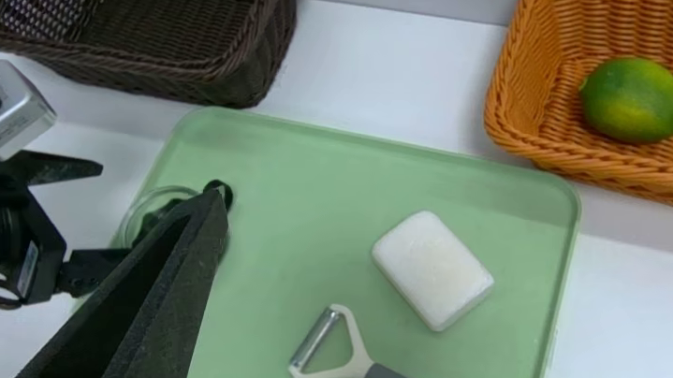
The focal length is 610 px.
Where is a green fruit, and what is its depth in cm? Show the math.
Pixel: (635, 98)
Edge pixels: (636, 57), (636, 144)
Span in pixels = 144 - 57 = 87 px
Actual span: about 6.6 cm
Distance = focal length * actual span / span in pixels = 610 * 6.6 / 87 = 46.3 cm
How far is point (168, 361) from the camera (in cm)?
9.0
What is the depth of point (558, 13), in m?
0.53
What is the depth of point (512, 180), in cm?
51.8
